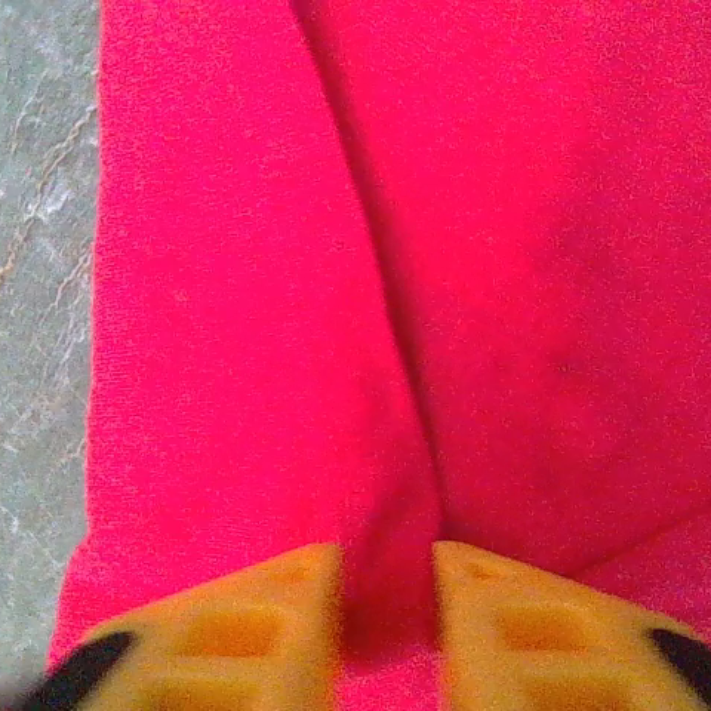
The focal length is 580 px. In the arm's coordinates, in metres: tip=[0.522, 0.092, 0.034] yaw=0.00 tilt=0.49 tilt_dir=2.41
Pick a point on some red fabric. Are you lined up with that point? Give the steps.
Red fabric: pixel (491, 274)
Spot straight below the gripper: (404, 549)
Offset right in the picture ~ 0.013 m
Offset up in the picture ~ 0.047 m
Picture right, in the arm's axes = (cos(yaw), sin(yaw)) = (cos(0.00), sin(0.00)) = (1.000, 0.000)
Picture up, in the arm's axes = (-sin(yaw), cos(yaw)) = (0.000, 1.000)
Move = offset right * picture right + offset up * picture up = 0.013 * (1.000, 0.000) + 0.047 * (0.000, 1.000) = (0.013, 0.047) m
New position = tip + move = (0.522, 0.092) + (0.013, 0.047) = (0.535, 0.139) m
Length of the move = sqrt(0.013**2 + 0.047**2) = 0.049 m
Lined up (within 0.02 m)? 0.049 >= 0.02, so no
